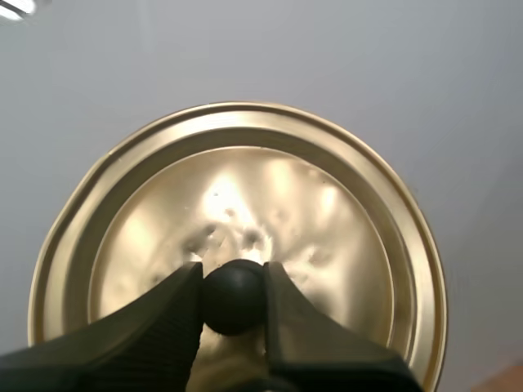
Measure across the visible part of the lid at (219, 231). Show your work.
Actual size ≈ 16.0 cm
Edge pixels: (60, 213), (438, 257)
Size in pixels = sqrt((438 - 60)^2 + (257 - 213)^2) = 381 px
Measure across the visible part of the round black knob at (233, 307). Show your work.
Actual size ≈ 2.7 cm
Edge pixels: (233, 260), (233, 335)
Size in pixels = 335 - 260 = 75 px
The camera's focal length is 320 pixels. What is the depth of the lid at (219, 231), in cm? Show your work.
Depth = focal length * actual size / size in pixels = 320 * 16.0 / 381 = 13.4 cm
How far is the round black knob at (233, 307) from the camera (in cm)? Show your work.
Depth = focal length * actual size / size in pixels = 320 * 2.7 / 75 = 11.5 cm
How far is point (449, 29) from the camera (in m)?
0.35
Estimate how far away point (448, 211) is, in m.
0.43
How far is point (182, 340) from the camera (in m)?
0.10
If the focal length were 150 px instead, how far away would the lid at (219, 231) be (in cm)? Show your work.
Depth = focal length * actual size / size in pixels = 150 * 16.0 / 381 = 6.3 cm
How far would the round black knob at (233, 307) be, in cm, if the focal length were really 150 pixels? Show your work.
Depth = focal length * actual size / size in pixels = 150 * 2.7 / 75 = 5.4 cm
